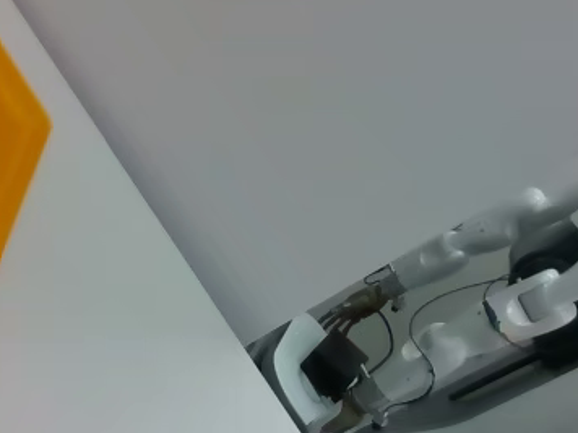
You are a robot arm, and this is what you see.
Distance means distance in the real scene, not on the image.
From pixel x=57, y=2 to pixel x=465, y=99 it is 29.6 centimetres.
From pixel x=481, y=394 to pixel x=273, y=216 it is 143.8 centimetres.
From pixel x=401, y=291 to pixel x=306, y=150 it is 176.9 centimetres.
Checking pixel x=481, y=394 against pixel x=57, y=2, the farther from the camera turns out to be pixel x=481, y=394.
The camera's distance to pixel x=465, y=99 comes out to 68.2 centimetres.
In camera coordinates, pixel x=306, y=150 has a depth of 70.8 centimetres.
